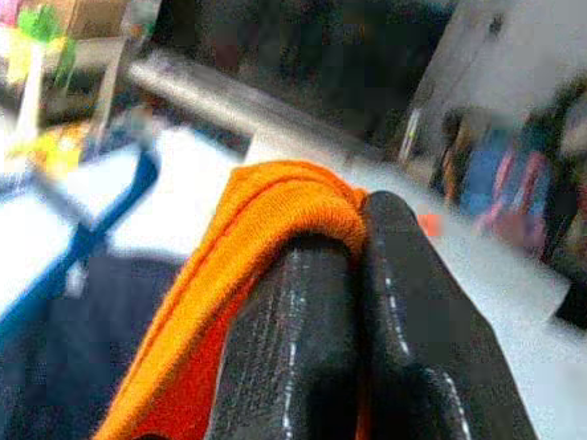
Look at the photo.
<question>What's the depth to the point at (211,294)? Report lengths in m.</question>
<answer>0.072</answer>
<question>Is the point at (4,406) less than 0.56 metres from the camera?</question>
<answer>yes</answer>
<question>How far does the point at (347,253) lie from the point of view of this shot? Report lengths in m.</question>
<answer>0.073</answer>
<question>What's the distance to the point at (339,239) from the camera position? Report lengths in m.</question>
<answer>0.074</answer>
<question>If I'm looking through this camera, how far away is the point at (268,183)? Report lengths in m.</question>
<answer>0.082</answer>
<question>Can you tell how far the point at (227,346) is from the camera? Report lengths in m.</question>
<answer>0.066</answer>
